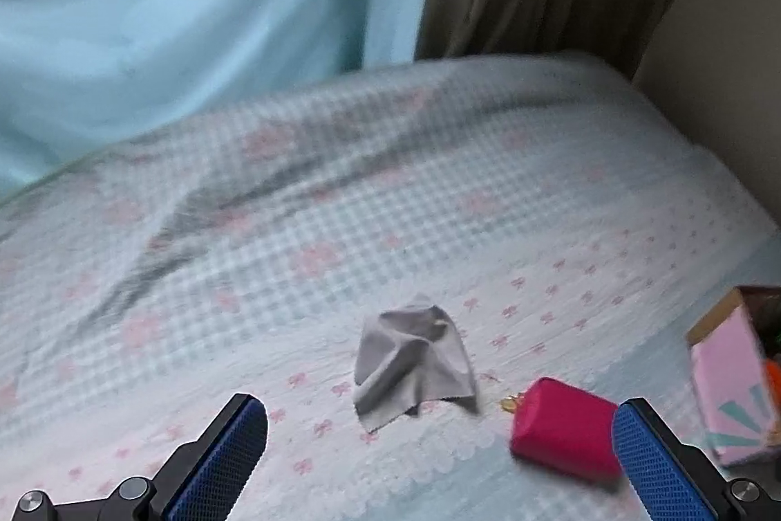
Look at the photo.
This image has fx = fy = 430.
Edge to edge, how wide is the grey cloth at column 412, row 358?
10.4 centimetres

The grey cloth at column 412, row 358 — depth?
38.6 centimetres

Please tell me the depth of the cardboard box at column 742, row 417 as seen from the camera.
35.7 centimetres

